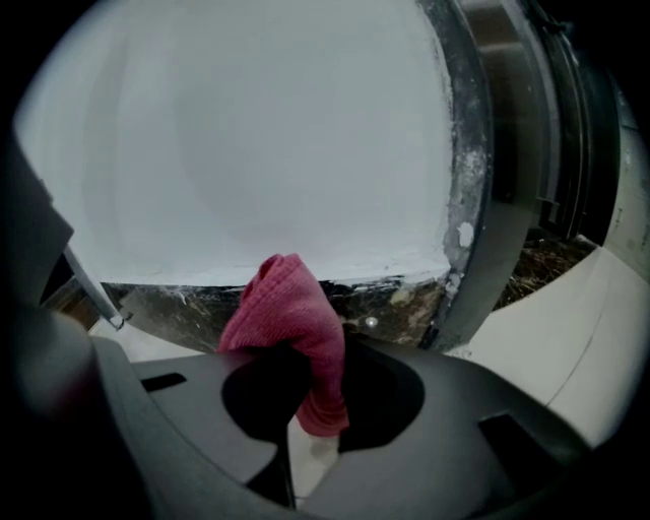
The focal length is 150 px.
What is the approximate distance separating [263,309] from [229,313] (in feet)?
0.200

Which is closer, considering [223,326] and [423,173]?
[423,173]

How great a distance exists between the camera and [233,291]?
0.099 metres

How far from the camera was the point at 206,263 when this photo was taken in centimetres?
10.6

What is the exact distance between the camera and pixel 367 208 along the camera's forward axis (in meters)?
0.083

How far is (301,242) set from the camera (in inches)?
3.70

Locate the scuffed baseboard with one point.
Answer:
[193, 311]

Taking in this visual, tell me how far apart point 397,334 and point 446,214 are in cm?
9.7

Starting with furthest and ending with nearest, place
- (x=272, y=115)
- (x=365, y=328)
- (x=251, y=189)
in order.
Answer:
(x=365, y=328), (x=251, y=189), (x=272, y=115)

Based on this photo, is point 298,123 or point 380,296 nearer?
point 298,123

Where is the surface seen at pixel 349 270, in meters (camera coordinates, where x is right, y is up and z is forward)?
(0.015, -0.011, 0.093)

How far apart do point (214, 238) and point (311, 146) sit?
0.089 meters

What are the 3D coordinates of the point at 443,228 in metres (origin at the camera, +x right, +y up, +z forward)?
(0.077, 0.016, 0.084)

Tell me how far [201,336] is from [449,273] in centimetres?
23.5

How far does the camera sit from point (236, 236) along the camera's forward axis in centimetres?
9.4

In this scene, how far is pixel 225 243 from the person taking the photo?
9.7cm

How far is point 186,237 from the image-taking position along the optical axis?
0.317ft

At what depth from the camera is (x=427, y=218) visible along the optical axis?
0.271 ft

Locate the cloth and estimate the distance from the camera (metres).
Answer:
(288, 315), 0.073 metres
